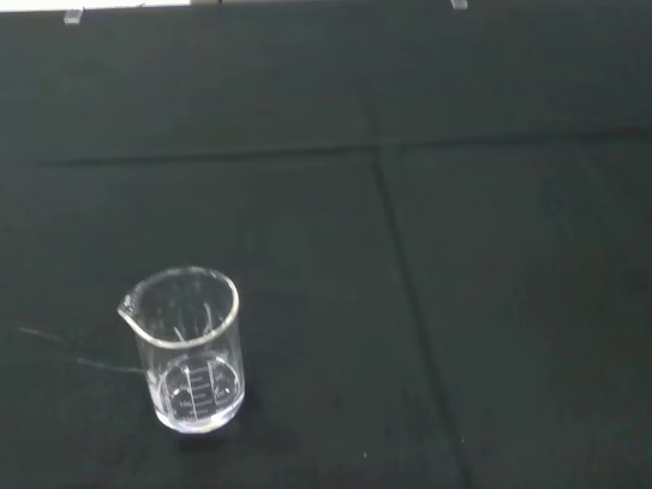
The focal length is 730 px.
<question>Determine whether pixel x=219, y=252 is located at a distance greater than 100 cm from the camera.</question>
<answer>No.</answer>
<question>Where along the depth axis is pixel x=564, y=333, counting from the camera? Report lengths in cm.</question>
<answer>It's about 56.3 cm away.</answer>
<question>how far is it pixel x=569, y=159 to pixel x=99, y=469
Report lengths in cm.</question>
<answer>Close to 50.8 cm.</answer>
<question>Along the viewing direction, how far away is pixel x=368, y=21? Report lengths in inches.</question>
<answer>36.5 in or so.</answer>
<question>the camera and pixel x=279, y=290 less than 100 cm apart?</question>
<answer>Yes.</answer>
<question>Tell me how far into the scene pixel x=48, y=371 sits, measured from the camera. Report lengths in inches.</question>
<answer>Its depth is about 20.9 in.</answer>
